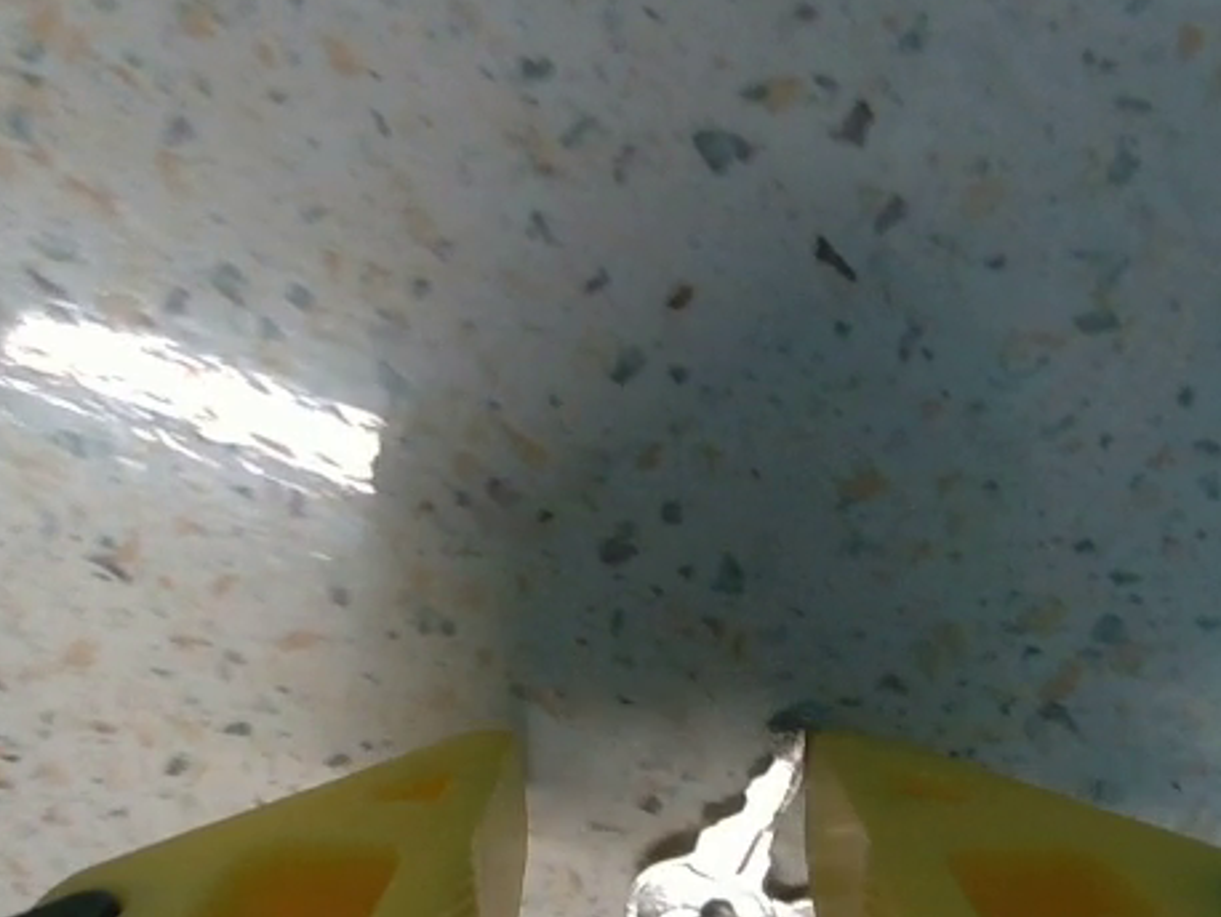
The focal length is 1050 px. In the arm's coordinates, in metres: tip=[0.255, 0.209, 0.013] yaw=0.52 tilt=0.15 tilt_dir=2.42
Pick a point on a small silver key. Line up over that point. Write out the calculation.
Small silver key: pixel (731, 899)
Spot straight below the gripper: (666, 754)
Gap right in the picture: about 0.007 m
Gap up in the picture: about -0.017 m
Picture right, in the arm's axes = (cos(yaw), sin(yaw)) = (cos(0.52), sin(0.52)) = (0.868, 0.497)
Picture up, in the arm's axes = (-sin(yaw), cos(yaw)) = (-0.497, 0.868)
Move = gap right * picture right + gap up * picture up = 0.007 * (0.868, 0.497) + (-0.017) * (-0.497, 0.868) = (0.015, -0.011) m
New position = tip + move = (0.255, 0.209) + (0.015, -0.011) = (0.270, 0.198) m
Distance to move = sqrt(0.015^2 + (-0.011)^2) = 0.019 m
Already lined up (within 0.02 m)? 0.019 < 0.02, so yes
